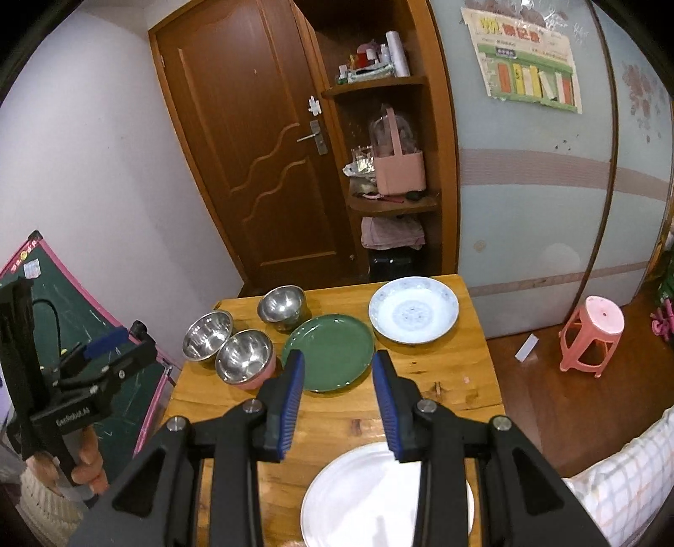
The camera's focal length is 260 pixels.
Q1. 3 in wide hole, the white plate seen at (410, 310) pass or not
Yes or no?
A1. No.

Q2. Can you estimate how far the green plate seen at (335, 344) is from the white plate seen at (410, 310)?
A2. 6.5 in.

